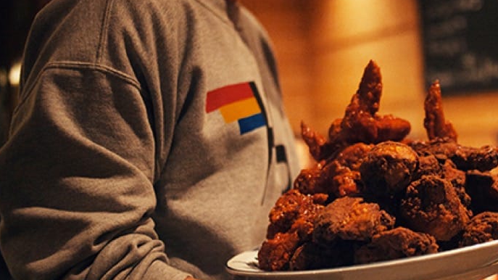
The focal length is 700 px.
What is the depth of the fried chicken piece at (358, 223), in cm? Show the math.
Edge pixels: (314, 224), (394, 220)
Real size ≈ 9.4 cm
Size in the image = √((394 − 314)² + (224 − 220)²) = 80 px
Distance = focal length × real size / size in the image = 700 × 9.4 / 80 = 82.2 cm
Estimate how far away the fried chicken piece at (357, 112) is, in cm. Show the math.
Edge pixels: (301, 136), (382, 92)
Real size ≈ 13.3 cm
Size in the image = √((382 − 301)² + (136 − 92)²) = 92 px
Distance = focal length × real size / size in the image = 700 × 13.3 / 92 = 101.2 cm
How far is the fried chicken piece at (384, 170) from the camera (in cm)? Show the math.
Edge pixels: (358, 169), (417, 168)
Real size ≈ 7.2 cm
Size in the image = √((417 − 358)² + (169 − 168)²) = 59 px
Distance = focal length × real size / size in the image = 700 × 7.2 / 59 = 85.4 cm
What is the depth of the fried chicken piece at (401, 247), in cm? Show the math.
Edge pixels: (353, 253), (435, 240)
Real size ≈ 9.5 cm
Size in the image = √((435 − 353)² + (253 − 240)²) = 83 px
Distance = focal length × real size / size in the image = 700 × 9.5 / 83 = 80.1 cm
